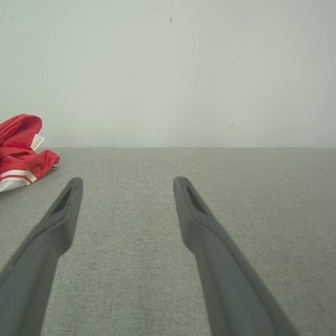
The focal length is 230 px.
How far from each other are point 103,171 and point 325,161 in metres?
0.398

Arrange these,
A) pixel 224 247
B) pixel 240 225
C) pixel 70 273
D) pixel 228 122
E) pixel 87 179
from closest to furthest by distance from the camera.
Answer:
pixel 224 247
pixel 70 273
pixel 240 225
pixel 87 179
pixel 228 122

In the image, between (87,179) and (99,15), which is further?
(99,15)

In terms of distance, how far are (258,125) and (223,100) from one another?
12.9 centimetres

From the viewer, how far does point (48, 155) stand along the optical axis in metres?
0.348

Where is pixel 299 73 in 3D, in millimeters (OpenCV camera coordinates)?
(325, -236, 636)

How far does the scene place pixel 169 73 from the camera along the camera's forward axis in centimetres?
58.8

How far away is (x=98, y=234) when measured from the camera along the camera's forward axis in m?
0.247

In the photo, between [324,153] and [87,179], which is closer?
[87,179]

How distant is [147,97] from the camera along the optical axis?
605mm

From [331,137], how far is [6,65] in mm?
908

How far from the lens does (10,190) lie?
30.4 cm

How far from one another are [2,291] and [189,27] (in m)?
0.622

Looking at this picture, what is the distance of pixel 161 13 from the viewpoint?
1.735 feet

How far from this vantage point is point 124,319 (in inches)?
7.00

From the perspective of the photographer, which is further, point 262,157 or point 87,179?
point 262,157

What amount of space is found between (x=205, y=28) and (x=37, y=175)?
19.57 inches

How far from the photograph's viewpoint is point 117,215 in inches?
10.78

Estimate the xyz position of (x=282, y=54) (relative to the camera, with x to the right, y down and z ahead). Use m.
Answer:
(0.273, -0.275, 0.609)

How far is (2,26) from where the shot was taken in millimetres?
479

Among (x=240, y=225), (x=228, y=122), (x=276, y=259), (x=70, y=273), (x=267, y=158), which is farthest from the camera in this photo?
(x=228, y=122)

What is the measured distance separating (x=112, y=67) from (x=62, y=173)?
0.331 m

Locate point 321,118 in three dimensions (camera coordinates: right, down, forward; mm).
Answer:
(415, -132, 701)
